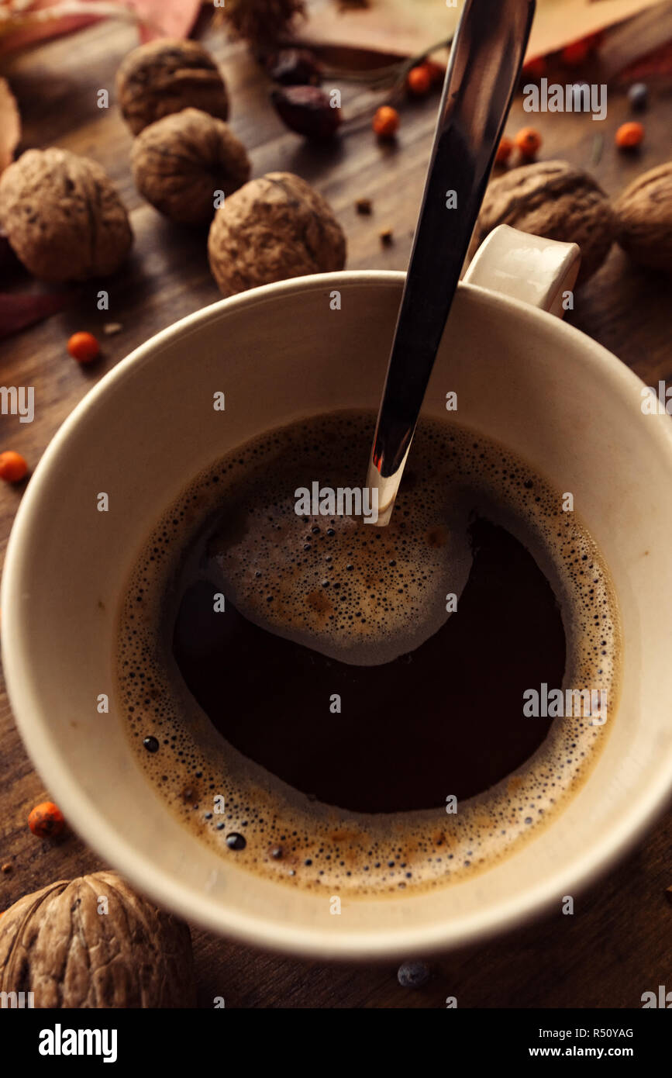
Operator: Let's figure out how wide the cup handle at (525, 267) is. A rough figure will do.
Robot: 13 mm
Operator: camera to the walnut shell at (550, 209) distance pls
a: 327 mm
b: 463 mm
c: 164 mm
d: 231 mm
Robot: a
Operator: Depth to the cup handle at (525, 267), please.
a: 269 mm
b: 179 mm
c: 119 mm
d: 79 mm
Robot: a
